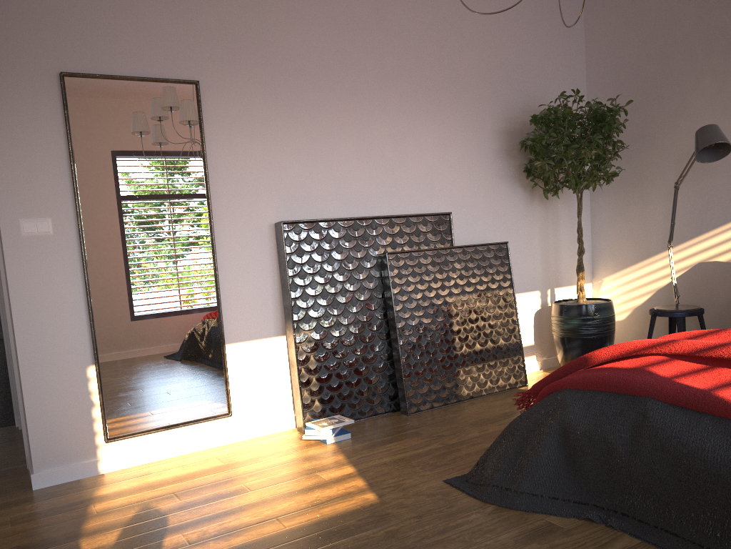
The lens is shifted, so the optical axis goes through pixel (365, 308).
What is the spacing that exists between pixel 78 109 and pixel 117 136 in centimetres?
21

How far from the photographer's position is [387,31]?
402 centimetres

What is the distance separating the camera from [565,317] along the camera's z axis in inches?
175

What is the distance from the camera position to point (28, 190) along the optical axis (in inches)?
120

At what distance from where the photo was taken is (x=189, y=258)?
3440 mm

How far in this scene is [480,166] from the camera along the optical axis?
4476 millimetres

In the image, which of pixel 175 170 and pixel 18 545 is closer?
pixel 18 545

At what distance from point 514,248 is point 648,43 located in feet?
5.60

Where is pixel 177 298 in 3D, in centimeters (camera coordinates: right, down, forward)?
(-102, -6, 342)

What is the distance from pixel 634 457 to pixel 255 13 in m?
3.00

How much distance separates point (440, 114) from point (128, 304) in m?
2.37

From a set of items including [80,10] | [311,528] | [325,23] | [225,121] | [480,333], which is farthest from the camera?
[480,333]

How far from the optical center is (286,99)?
369cm

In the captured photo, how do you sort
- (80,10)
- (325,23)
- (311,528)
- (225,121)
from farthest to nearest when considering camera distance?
(325,23) > (225,121) > (80,10) > (311,528)

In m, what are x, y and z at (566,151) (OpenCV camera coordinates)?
(1.36, -1.07, 4.27)

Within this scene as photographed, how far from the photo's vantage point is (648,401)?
2.27 meters

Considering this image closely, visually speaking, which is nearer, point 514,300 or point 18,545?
point 18,545

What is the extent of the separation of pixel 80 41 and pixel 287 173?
1.24 m

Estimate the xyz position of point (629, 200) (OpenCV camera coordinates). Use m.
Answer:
(1.99, -0.82, 4.78)

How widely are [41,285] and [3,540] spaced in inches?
46.4

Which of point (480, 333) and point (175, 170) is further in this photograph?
point (480, 333)

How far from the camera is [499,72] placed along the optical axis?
4515 millimetres

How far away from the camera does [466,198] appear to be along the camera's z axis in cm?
443
